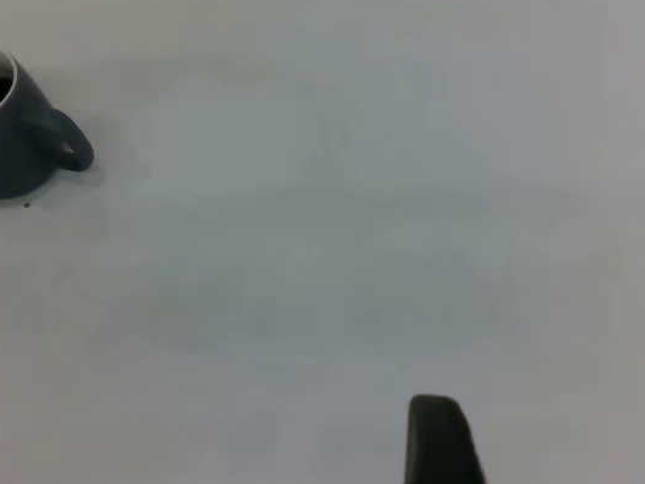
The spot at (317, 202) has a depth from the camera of 54.9 cm.
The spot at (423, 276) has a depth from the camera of 52.0 cm.
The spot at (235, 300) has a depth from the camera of 51.1 cm.
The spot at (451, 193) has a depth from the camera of 55.2 cm.
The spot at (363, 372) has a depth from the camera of 48.7 cm.
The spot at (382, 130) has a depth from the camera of 58.1 cm.
